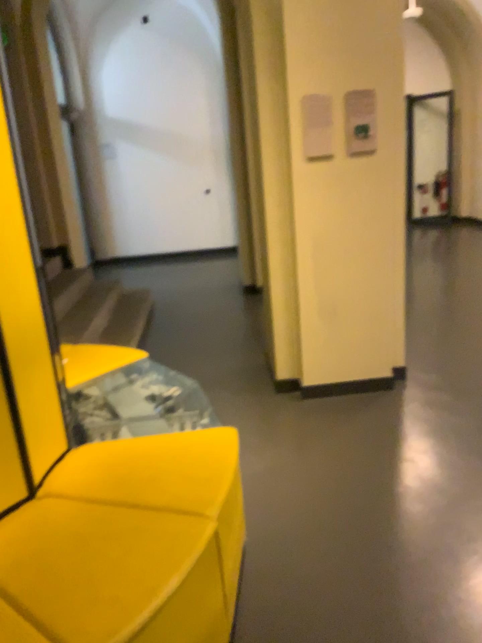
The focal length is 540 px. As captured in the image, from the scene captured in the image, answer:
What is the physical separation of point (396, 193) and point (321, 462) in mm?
1501

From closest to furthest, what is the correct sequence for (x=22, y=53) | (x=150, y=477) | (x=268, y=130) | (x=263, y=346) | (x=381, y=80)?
(x=150, y=477) → (x=22, y=53) → (x=381, y=80) → (x=268, y=130) → (x=263, y=346)

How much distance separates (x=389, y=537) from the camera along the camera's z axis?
203 cm

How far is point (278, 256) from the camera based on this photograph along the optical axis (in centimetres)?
321

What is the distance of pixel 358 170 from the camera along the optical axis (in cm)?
292

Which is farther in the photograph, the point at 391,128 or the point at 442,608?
the point at 391,128

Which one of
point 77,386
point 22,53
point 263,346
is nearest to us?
point 22,53

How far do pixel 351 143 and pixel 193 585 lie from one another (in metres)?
2.30

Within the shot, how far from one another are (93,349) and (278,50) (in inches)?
72.8

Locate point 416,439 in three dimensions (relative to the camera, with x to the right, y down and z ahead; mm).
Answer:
(876, 619, 2686)

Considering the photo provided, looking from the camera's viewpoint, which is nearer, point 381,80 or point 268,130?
point 381,80

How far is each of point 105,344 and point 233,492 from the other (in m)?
2.63

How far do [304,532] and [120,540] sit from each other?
953 mm

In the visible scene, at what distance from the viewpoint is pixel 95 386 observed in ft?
7.77

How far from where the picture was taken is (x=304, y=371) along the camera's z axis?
3.31 metres

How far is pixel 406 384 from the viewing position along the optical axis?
10.9 feet

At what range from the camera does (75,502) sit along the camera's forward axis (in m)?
1.55

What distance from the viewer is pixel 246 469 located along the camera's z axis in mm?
2555

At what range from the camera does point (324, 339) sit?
3203 millimetres

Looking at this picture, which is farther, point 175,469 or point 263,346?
point 263,346

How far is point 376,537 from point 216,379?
1778mm

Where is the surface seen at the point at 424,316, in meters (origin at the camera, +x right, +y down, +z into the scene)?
(1.51, 0.02, 4.45)

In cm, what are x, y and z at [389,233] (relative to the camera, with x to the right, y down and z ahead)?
(83, -45, 302)
